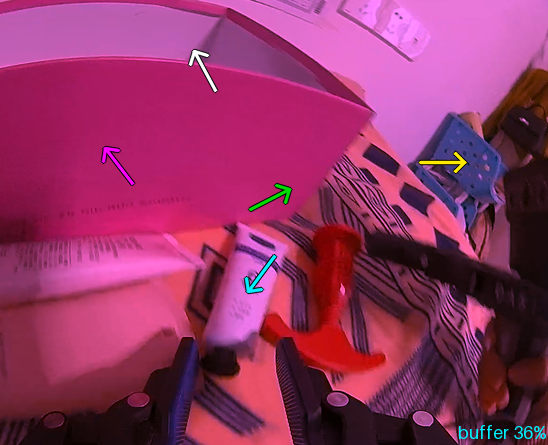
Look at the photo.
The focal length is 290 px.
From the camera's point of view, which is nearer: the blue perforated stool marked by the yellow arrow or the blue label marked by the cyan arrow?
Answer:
The blue label.
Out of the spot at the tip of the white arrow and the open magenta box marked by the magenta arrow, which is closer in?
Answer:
The open magenta box marked by the magenta arrow.
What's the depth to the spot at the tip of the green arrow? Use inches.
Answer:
7.4 inches.
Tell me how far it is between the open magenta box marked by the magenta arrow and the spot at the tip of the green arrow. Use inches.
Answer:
4.6 inches.
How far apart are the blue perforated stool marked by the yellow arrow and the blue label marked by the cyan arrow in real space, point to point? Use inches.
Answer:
34.7 inches.
